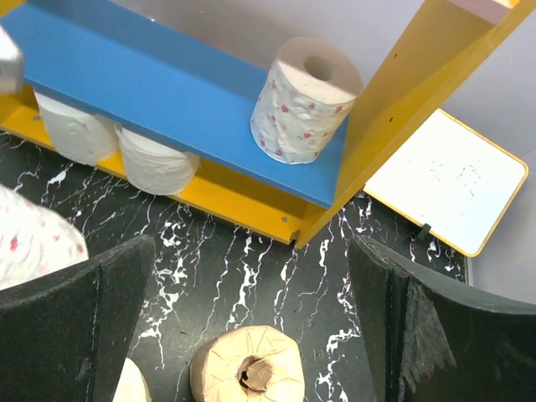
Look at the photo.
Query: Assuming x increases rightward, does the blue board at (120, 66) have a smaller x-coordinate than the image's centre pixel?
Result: yes
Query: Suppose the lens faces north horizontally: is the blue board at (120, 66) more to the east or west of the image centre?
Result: west
